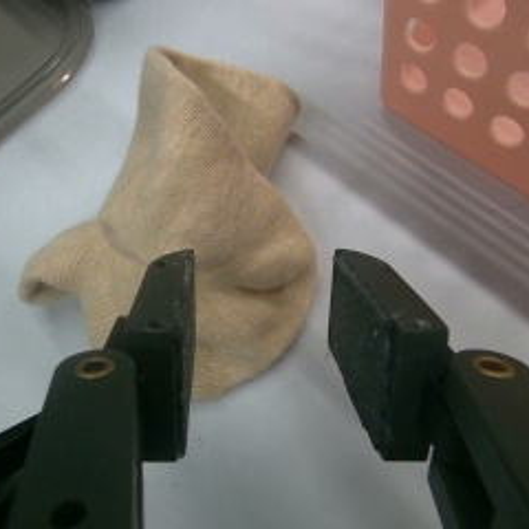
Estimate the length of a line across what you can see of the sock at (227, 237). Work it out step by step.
Physical size ≈ 6.3 cm
Edges: (118, 174), (313, 286)
Size in the image = √((313 - 118)² + (286 - 174)²) = 225 px
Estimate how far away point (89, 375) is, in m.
0.066
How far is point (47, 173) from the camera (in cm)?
18.3
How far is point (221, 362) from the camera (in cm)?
13.3
